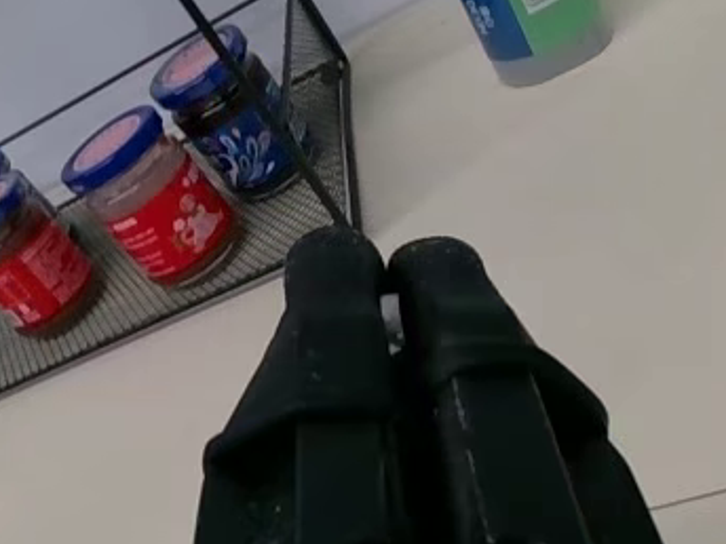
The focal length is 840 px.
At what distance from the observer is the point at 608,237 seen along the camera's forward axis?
308 mm

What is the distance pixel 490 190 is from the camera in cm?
36.2

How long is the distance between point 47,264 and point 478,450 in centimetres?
42.0

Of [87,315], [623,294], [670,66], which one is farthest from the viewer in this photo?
[87,315]

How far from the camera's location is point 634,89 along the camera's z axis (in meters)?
0.361

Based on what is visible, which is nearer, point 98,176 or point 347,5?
point 98,176

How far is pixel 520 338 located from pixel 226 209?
0.359 metres

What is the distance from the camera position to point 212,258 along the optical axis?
1.365 ft

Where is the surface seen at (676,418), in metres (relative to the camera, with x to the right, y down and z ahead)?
(0.088, 0.041, 0.246)

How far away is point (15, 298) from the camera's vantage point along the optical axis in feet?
1.441

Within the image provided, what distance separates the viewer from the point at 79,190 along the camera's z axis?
0.389 meters

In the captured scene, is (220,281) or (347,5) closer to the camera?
(220,281)

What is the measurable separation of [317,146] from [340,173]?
1.49 inches

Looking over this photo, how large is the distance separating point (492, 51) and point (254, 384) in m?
0.352

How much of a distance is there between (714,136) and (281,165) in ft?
0.690

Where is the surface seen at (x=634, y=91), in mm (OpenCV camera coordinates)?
(115, -77, 360)

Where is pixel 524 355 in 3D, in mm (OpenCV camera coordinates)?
(14, 7, 73)

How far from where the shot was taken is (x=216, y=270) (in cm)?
42.0

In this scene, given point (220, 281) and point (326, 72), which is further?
point (326, 72)

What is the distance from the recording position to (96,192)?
1.269ft

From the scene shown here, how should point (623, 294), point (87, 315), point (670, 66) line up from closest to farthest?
1. point (623, 294)
2. point (670, 66)
3. point (87, 315)

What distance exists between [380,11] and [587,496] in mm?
497

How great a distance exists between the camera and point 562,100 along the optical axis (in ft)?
1.256
